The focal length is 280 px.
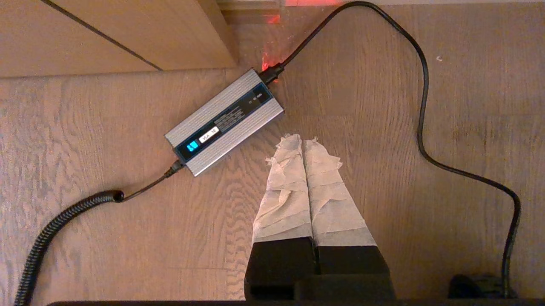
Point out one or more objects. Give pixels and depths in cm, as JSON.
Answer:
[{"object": "silver charger box", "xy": [224, 121], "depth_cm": 53.8}]

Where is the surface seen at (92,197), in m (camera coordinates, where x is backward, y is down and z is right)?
(-0.578, 0.087, -0.373)

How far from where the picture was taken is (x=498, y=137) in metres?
0.569

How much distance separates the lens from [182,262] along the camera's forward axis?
0.604 metres

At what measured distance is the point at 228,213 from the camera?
59.5cm

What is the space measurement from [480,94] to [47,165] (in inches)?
36.97

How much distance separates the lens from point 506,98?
565 mm

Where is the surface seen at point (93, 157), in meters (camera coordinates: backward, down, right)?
(-0.603, 0.003, -0.389)

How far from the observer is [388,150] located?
0.577 metres

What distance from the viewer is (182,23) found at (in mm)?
366

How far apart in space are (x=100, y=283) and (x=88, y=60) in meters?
0.473

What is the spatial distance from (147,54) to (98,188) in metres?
0.325

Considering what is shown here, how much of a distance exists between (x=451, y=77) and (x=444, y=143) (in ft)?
0.452

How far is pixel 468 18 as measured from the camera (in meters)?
0.564

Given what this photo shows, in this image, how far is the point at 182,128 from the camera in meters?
0.541
